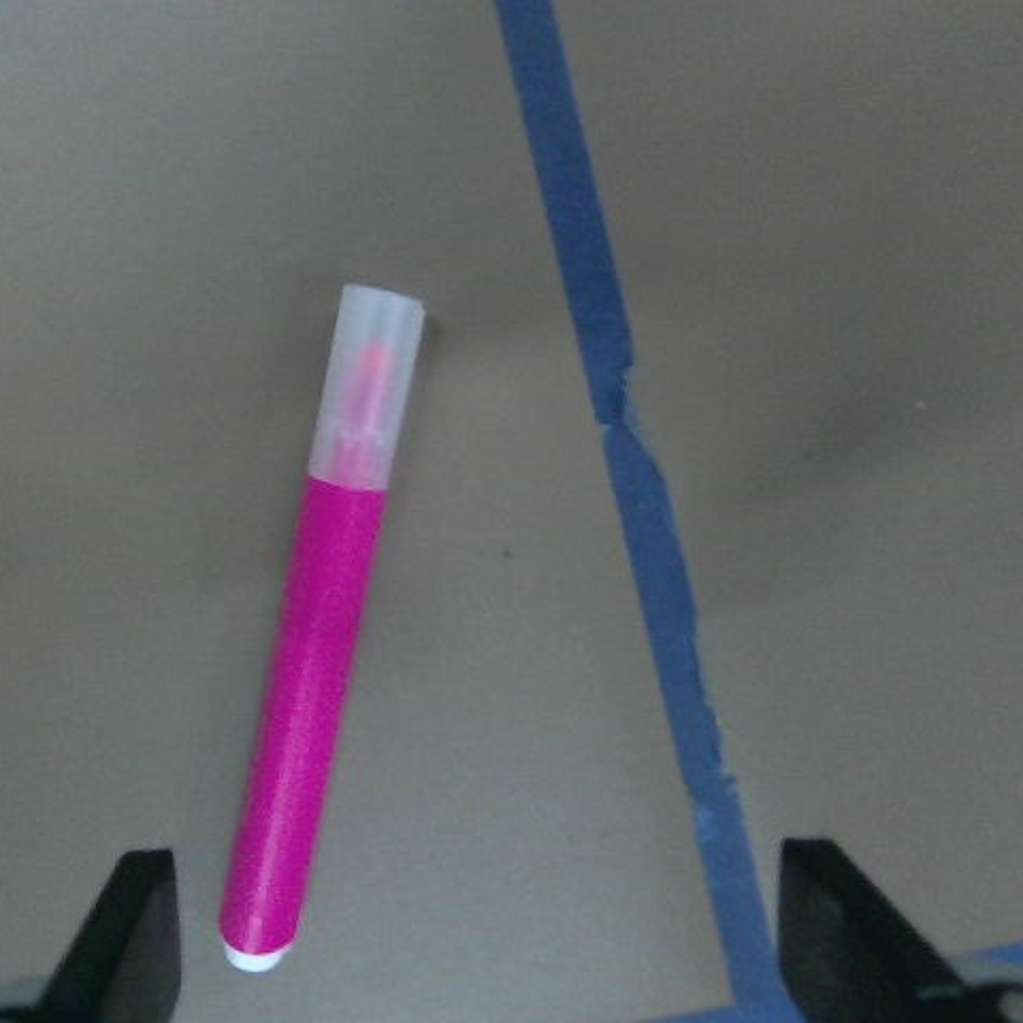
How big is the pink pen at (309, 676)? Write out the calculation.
Actual span ≈ 13.3 cm
Edge pixels: (252, 971), (385, 294)
Span in the image = √((385 - 252)² + (971 - 294)²) = 690 px
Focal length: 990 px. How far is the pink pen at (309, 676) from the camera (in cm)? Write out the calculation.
Depth = focal length · actual span / span in the image = 990 · 13.3 / 690 = 19.1 cm
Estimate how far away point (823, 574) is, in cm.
18.4
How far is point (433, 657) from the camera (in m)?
0.19
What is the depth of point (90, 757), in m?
0.20
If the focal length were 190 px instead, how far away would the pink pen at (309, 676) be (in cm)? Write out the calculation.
Depth = focal length · actual span / span in the image = 190 · 13.3 / 690 = 3.7 cm
